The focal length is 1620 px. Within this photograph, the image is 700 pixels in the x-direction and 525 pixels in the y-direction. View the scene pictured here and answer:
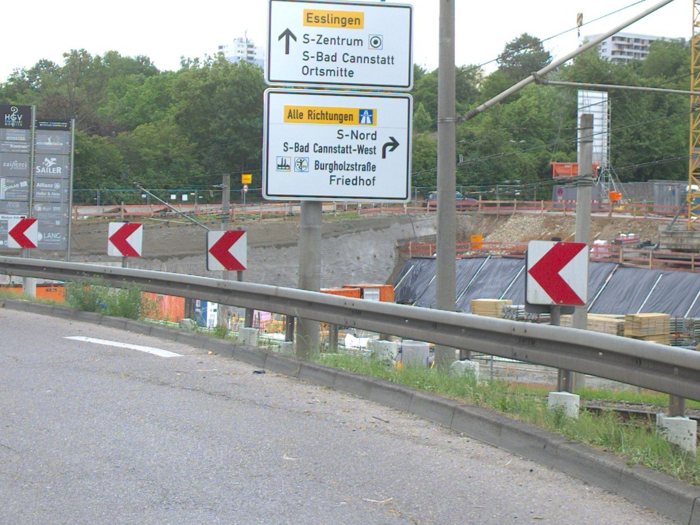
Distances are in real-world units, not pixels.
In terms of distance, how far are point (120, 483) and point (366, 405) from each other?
4275 millimetres

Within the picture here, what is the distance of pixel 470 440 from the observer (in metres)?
11.4

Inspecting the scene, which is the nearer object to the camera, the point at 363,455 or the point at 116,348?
the point at 363,455

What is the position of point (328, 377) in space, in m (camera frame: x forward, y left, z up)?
(15.24, 0.20, -1.08)

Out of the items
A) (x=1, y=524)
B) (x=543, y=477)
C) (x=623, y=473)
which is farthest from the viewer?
(x=543, y=477)

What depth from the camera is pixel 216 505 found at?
28.6 feet

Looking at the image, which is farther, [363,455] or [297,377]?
[297,377]

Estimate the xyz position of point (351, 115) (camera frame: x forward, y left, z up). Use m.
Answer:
(18.58, -0.02, 1.68)

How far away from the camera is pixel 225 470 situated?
1001 cm

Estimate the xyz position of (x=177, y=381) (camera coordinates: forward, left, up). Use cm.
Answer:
(1555, 166, -114)

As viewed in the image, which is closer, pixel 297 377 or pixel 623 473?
pixel 623 473

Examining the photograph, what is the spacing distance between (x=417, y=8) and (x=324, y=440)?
8584 mm

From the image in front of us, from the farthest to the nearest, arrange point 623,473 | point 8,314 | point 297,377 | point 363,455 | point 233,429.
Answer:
1. point 8,314
2. point 297,377
3. point 233,429
4. point 363,455
5. point 623,473

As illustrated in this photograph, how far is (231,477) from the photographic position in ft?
32.0

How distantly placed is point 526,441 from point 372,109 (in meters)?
8.59

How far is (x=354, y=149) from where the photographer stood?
18584 millimetres

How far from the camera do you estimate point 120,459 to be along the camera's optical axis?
10.4 meters

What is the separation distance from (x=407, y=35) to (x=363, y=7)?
0.60m

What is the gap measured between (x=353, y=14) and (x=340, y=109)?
110 centimetres

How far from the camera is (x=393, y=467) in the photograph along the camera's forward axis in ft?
33.3

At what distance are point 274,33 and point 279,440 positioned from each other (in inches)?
313

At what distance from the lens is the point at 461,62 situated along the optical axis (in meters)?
18.7

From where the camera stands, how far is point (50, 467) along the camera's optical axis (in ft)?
33.5
